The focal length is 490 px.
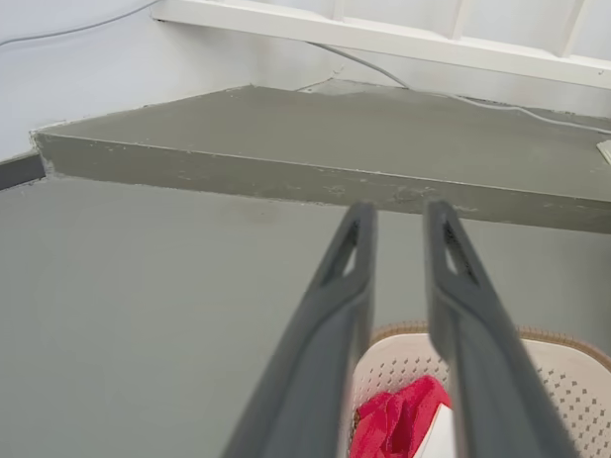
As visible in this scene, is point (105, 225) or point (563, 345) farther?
point (105, 225)

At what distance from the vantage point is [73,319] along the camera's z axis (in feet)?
2.018

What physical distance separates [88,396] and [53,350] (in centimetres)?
7.5

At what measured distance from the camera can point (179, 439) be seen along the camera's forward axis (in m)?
0.519

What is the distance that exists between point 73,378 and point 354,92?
0.676 metres

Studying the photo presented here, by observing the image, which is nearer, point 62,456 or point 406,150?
point 62,456

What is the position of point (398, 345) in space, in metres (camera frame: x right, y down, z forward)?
(0.090, 0.113, 0.469)

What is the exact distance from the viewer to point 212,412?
0.540 meters

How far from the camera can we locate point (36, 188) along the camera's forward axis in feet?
2.538

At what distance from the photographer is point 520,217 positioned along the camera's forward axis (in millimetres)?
777

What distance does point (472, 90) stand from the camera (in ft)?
3.220

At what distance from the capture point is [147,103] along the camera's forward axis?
2.727ft

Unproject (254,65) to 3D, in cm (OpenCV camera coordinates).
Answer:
(-9.7, -31.3, 92.0)

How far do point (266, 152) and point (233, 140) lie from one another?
6.1cm

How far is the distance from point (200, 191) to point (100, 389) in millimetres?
336

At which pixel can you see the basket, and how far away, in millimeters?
(592, 423), 457 millimeters

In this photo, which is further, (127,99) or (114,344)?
(127,99)

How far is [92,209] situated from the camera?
0.750 metres
